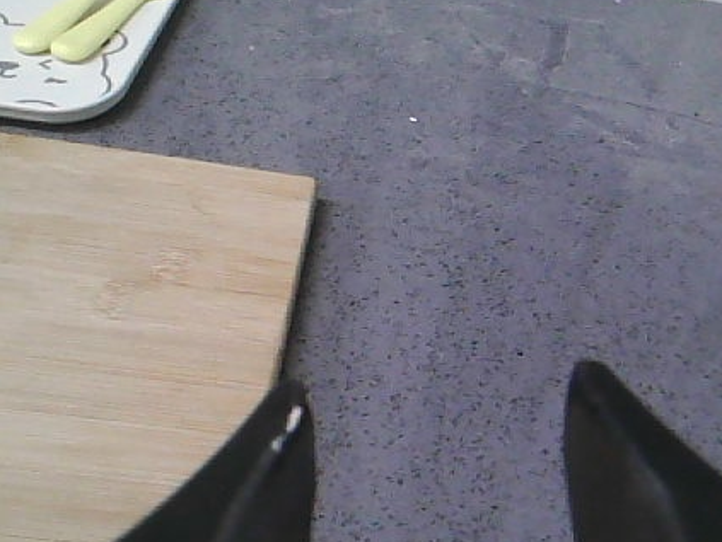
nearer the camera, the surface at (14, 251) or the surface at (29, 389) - the surface at (29, 389)
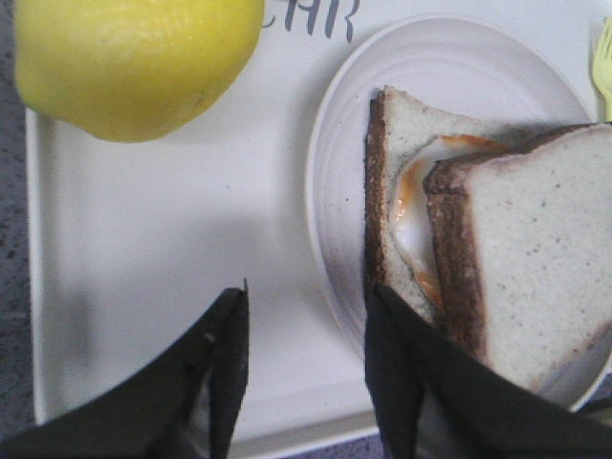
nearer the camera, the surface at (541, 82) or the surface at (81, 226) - the surface at (81, 226)
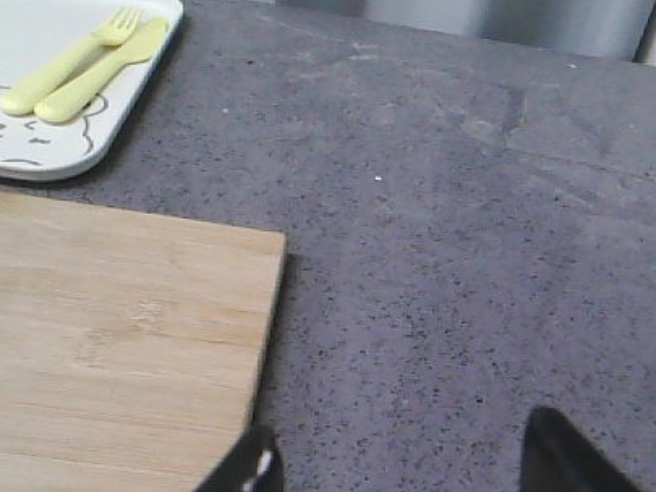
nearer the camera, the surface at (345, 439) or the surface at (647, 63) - the surface at (345, 439)
